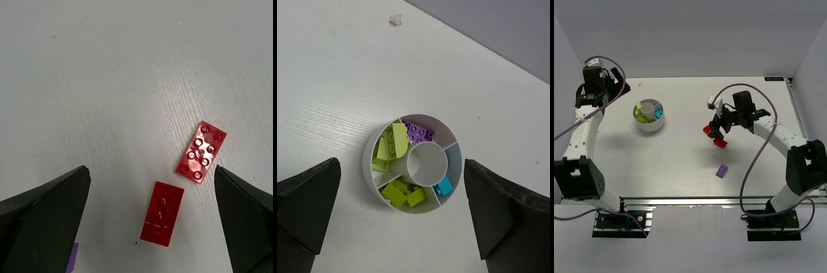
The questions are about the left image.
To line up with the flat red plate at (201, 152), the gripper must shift right.
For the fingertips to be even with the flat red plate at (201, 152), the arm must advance 0.07 m.
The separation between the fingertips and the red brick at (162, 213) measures 0.11 m.
